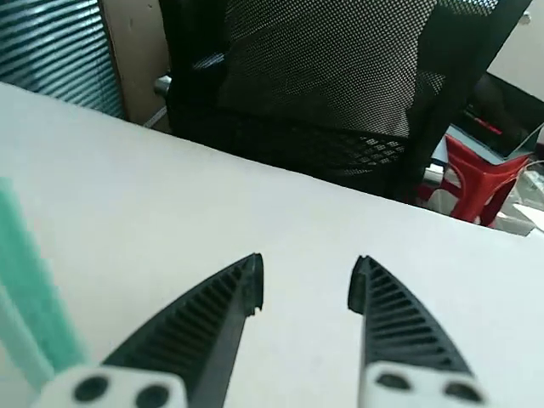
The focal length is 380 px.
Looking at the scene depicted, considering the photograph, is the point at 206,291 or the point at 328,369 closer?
the point at 206,291

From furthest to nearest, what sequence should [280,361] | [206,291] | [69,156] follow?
[69,156], [280,361], [206,291]

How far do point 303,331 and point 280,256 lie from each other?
0.225ft

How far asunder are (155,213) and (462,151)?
108.2 cm

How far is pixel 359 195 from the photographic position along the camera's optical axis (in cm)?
39.9

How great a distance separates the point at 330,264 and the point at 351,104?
12.48 inches

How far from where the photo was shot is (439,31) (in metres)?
0.460

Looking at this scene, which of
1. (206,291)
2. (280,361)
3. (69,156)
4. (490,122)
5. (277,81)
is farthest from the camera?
(490,122)

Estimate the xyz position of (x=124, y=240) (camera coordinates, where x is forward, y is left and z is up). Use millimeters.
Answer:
(306, 125, -29)

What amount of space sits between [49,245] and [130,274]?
66 mm

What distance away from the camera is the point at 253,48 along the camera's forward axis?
1.797 feet

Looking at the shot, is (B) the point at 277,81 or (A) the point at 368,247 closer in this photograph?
(A) the point at 368,247

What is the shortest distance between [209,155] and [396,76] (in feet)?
0.937

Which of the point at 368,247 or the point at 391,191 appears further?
the point at 391,191

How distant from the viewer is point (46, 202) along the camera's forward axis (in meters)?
0.318

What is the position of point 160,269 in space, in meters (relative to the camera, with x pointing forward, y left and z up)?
(0.293, 0.092, -0.050)

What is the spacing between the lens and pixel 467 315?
0.311 metres

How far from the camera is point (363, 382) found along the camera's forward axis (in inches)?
3.11

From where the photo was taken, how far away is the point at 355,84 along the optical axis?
1.772ft

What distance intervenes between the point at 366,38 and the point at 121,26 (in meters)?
0.783

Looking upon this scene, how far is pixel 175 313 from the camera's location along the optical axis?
10.2 cm

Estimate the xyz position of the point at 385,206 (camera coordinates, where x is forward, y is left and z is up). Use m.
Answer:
(0.393, -0.107, -0.003)

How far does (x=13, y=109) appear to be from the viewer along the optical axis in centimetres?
39.3
